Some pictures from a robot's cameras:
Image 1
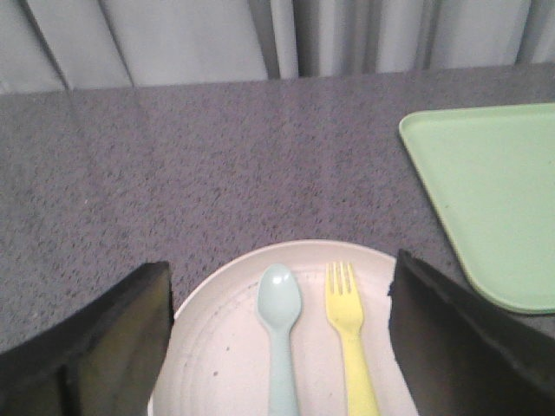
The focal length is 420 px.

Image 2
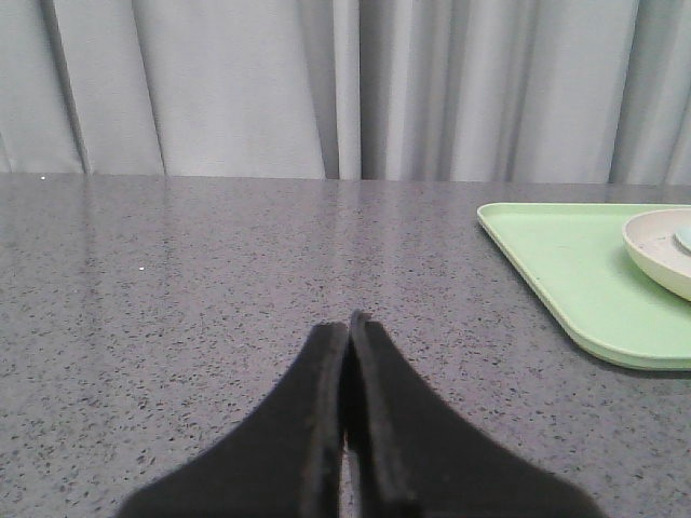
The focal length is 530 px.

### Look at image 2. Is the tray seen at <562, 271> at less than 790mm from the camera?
Yes.

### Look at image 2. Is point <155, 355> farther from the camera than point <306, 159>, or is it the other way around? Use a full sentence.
For point <155, 355> versus point <306, 159>, the deeper object is point <306, 159>.

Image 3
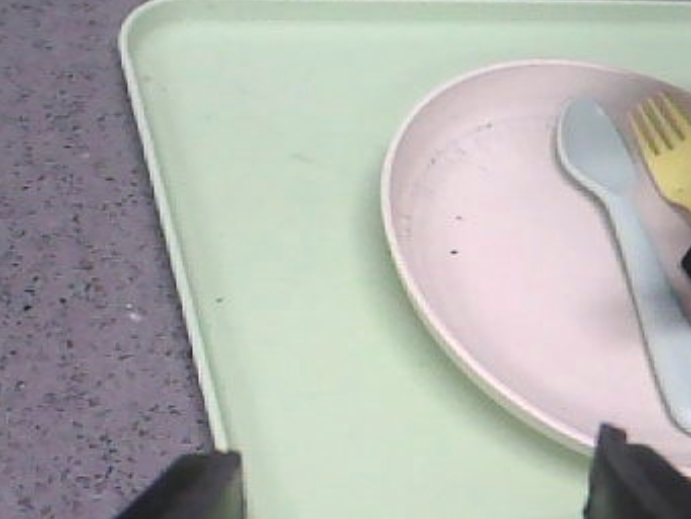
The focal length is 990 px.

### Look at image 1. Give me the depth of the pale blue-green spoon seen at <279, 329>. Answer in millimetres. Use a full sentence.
The scene depth at the pale blue-green spoon seen at <279, 329> is 288mm.

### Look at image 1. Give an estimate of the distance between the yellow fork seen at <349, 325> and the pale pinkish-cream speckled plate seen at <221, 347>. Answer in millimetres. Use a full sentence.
The pale pinkish-cream speckled plate seen at <221, 347> lies at a distance from the yellow fork seen at <349, 325> of about 88mm.

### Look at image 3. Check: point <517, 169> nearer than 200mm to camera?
No.

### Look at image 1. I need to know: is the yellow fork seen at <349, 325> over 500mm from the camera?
No.

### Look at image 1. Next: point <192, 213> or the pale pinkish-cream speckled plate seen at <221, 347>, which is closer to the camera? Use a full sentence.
Point <192, 213> and the pale pinkish-cream speckled plate seen at <221, 347> differ in depth, and the closer of them is the pale pinkish-cream speckled plate seen at <221, 347>.

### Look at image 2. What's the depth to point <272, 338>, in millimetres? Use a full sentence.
Seen from the camera, point <272, 338> lies at a depth of 303mm.

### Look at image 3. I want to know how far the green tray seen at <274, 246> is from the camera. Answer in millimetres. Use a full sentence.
Looking through the camera, the green tray seen at <274, 246> is about 356mm away.

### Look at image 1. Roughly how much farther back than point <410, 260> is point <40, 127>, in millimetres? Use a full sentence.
Depth-wise, point <40, 127> exceeds point <410, 260> by 429mm.

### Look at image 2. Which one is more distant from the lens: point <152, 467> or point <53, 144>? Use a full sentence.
Checking point <152, 467> against point <53, 144>, the farther from the camera turns out to be point <53, 144>.

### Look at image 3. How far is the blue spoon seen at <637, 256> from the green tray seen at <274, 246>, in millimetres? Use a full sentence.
The distance of the blue spoon seen at <637, 256> from the green tray seen at <274, 246> is about 139mm.

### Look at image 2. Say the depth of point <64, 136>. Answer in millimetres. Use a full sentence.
The range from the camera to point <64, 136> is 627mm.

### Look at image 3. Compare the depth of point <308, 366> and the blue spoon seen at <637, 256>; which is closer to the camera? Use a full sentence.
Between the blue spoon seen at <637, 256> and point <308, 366>, the nearer to the camera turns out to be point <308, 366>.

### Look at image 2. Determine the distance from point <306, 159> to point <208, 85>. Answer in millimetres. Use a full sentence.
The real-world distance between point <306, 159> and point <208, 85> is approximately 141mm.

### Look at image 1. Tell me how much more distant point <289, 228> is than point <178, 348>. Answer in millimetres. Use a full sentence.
Seen from the camera, point <289, 228> lies further off than point <178, 348> by about 100mm.

